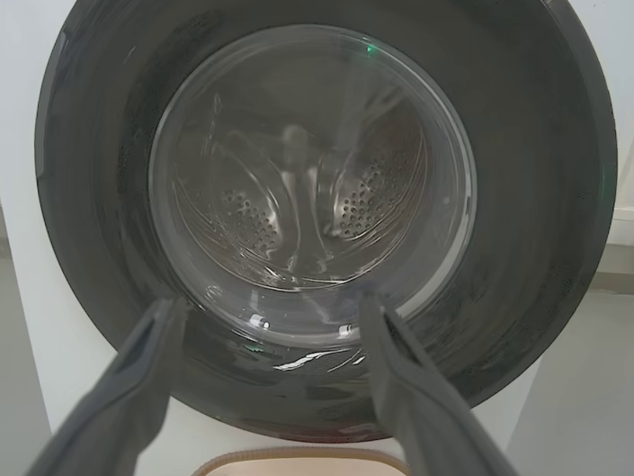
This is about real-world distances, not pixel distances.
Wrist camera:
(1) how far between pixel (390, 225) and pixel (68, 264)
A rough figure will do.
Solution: A straight line from pixel (390, 225) to pixel (68, 264) would be 334 millimetres long.
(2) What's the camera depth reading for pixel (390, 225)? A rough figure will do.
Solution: The camera is separated from pixel (390, 225) by 481 millimetres.
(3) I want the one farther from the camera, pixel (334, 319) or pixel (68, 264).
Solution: Of pixel (334, 319) and pixel (68, 264), the more distant from the viewpoint is pixel (334, 319).
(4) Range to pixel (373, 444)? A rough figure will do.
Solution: From the look of it, pixel (373, 444) is 564 millimetres from the camera.
